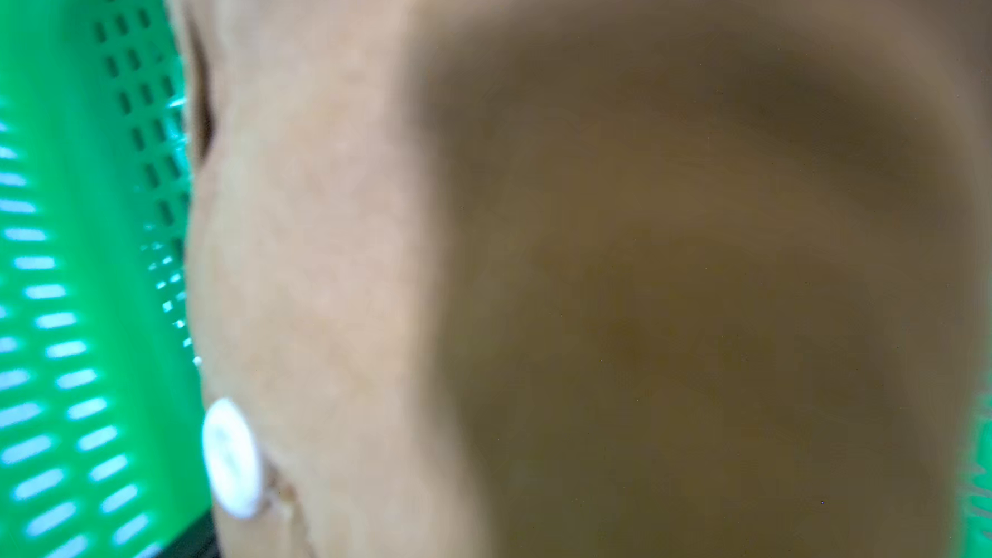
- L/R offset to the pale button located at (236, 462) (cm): left by 4.4
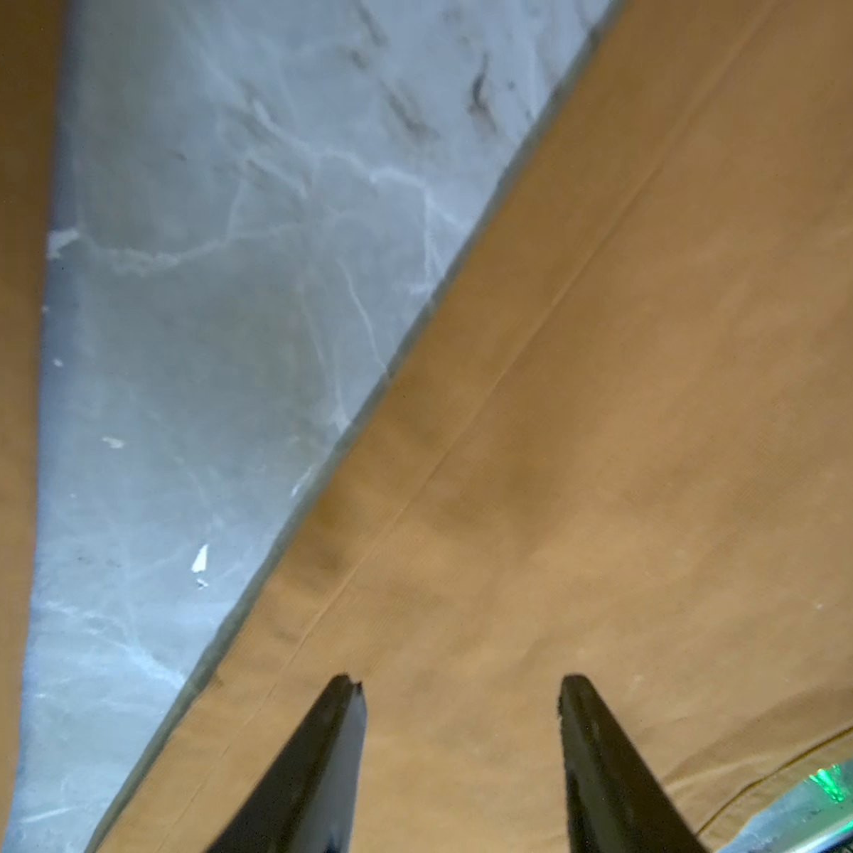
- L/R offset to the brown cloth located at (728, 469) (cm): right by 6.2
